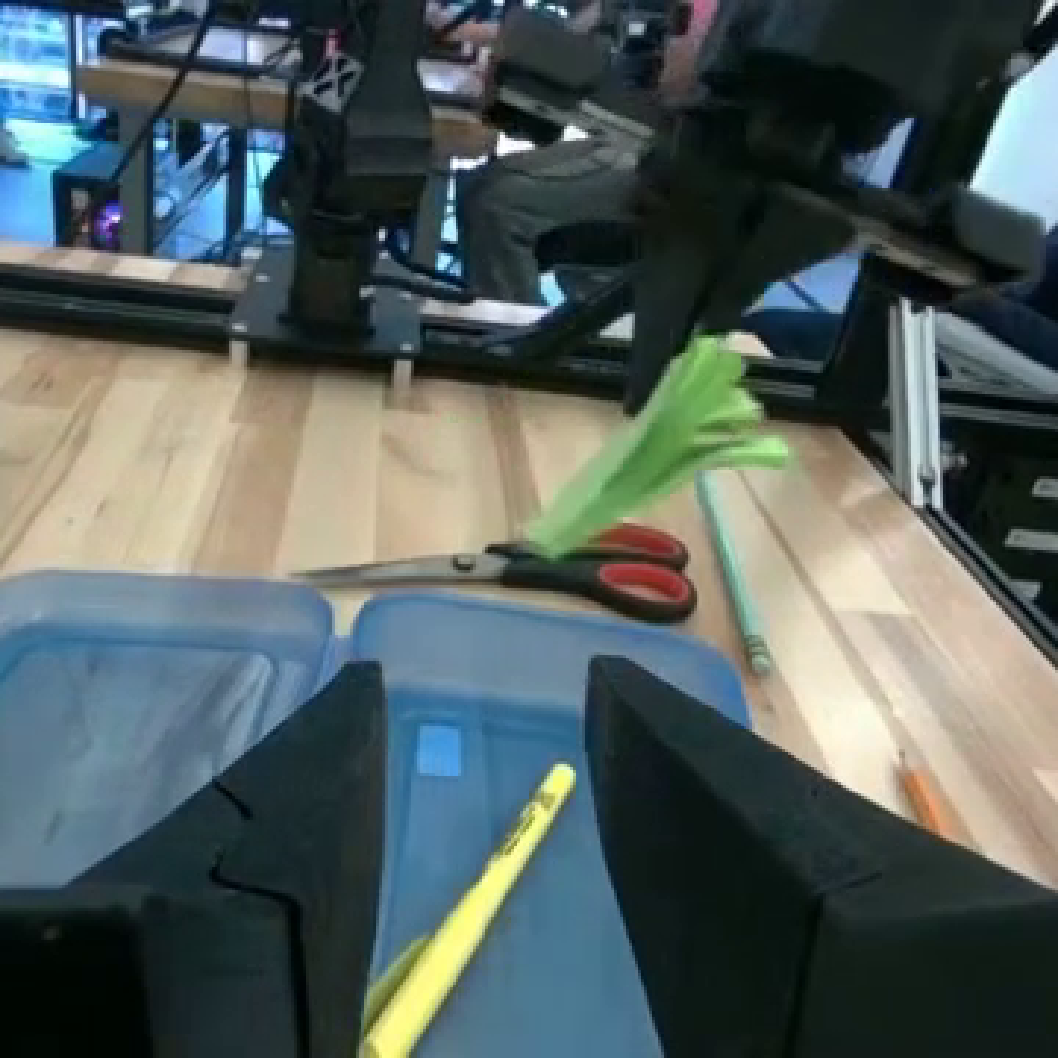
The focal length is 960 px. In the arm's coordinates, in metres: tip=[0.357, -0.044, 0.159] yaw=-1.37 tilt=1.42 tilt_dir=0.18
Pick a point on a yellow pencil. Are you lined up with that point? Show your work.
Yellow pencil: pixel (418, 1000)
Where the gripper would land if lowered straight down: below the picture
Gap right in the picture: about 0.018 m
Gap up in the picture: about 0.073 m
Picture right, in the arm's axes = (cos(yaw), sin(yaw)) = (cos(-1.37), sin(-1.37)) = (0.199, -0.980)
Picture up, in the arm's axes = (-sin(yaw), cos(yaw)) = (0.980, 0.199)
Move = gap right * picture right + gap up * picture up = 0.018 * (0.199, -0.980) + 0.073 * (0.980, 0.199) = (0.075, -0.003) m
New position = tip + move = (0.357, -0.044) + (0.075, -0.003) = (0.432, -0.047) m
Length of the move = sqrt(0.075^2 + (-0.003)^2) = 0.075 m
Lined up (within 0.02 m)? 0.075 >= 0.02, so no
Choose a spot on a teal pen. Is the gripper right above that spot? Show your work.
Teal pen: pixel (750, 621)
Where the gripper would land if lowered straight down: below the picture
Gap right in the picture: about 0.173 m
Gap up in the picture: about 0.273 m
Picture right, in the arm's axes = (cos(yaw), sin(yaw)) = (cos(-1.37), sin(-1.37)) = (0.199, -0.980)
Picture up, in the arm's axes = (-sin(yaw), cos(yaw)) = (0.980, 0.199)
Move = gap right * picture right + gap up * picture up = 0.173 * (0.199, -0.980) + 0.273 * (0.980, 0.199) = (0.302, -0.115) m
New position = tip + move = (0.357, -0.044) + (0.302, -0.115) = (0.659, -0.159) m
Length of the move = sqrt(0.302^2 + (-0.115)^2) = 0.323 m
Lined up (within 0.02 m)? 0.323 >= 0.02, so no
